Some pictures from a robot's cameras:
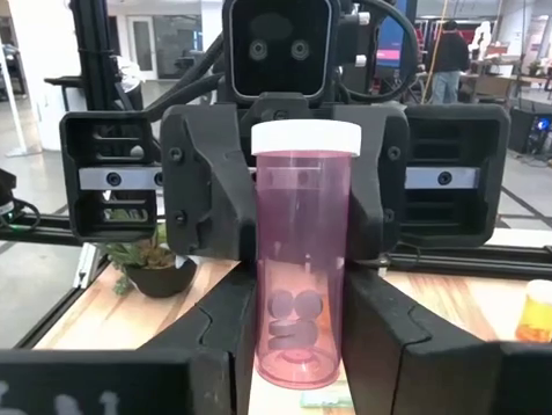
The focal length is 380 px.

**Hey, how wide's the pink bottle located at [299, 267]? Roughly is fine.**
Approx. 2 cm.

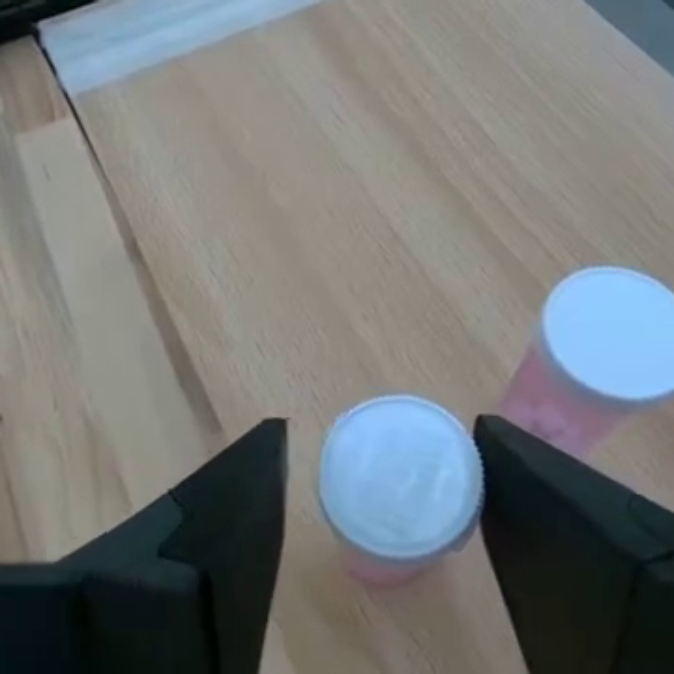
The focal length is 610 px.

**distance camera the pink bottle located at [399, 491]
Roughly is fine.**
Approx. 9 cm.

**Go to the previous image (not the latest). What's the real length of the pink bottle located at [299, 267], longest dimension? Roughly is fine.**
Approx. 6 cm.

